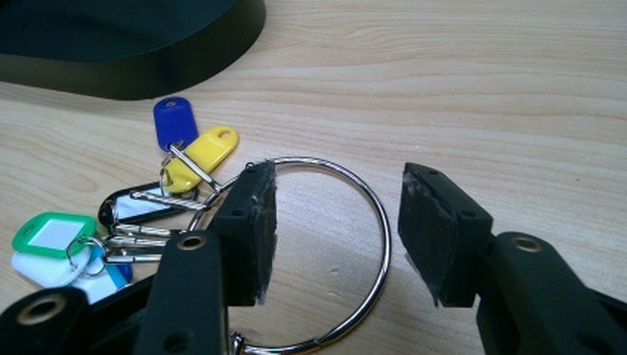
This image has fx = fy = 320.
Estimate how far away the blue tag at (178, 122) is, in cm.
18.5
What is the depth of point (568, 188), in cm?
13.1
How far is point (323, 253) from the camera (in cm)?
13.1
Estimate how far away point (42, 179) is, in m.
0.178
